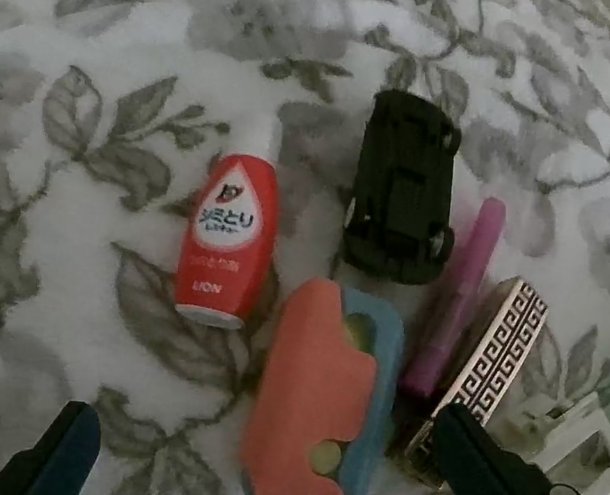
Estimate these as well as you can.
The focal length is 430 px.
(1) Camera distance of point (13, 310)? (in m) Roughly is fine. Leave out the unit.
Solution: 0.12
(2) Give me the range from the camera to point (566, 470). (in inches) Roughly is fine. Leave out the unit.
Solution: 6
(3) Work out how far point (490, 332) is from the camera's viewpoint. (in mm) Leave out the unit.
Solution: 135
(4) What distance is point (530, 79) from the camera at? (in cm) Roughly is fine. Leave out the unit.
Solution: 20
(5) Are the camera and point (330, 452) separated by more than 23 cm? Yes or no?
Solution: No.
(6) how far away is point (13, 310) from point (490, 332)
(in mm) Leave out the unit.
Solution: 163
